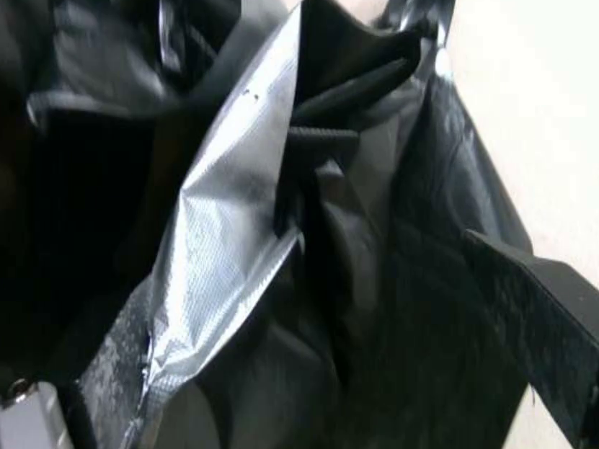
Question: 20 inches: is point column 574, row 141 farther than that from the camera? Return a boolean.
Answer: False

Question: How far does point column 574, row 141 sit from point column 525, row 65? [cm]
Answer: 6 centimetres

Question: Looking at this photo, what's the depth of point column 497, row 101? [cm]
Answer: 28 centimetres

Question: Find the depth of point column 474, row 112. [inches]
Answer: 11 inches

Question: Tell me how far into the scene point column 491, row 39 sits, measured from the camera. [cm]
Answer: 28 centimetres

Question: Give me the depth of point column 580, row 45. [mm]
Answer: 258 millimetres

